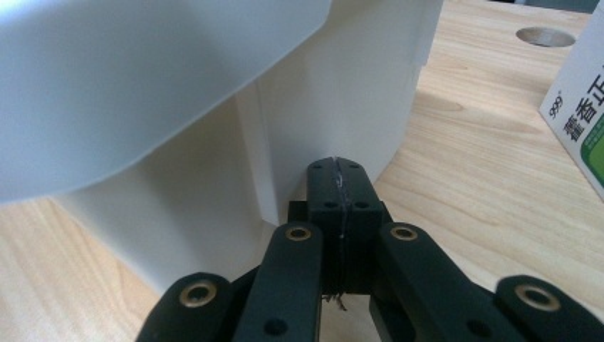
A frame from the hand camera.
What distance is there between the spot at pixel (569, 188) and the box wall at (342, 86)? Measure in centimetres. 16.4
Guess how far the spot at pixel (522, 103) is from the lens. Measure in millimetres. 231
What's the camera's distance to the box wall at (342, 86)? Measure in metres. 0.091
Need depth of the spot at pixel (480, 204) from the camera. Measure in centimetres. 16.8
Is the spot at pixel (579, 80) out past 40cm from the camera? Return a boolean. False
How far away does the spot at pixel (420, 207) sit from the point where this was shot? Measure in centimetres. 17.0
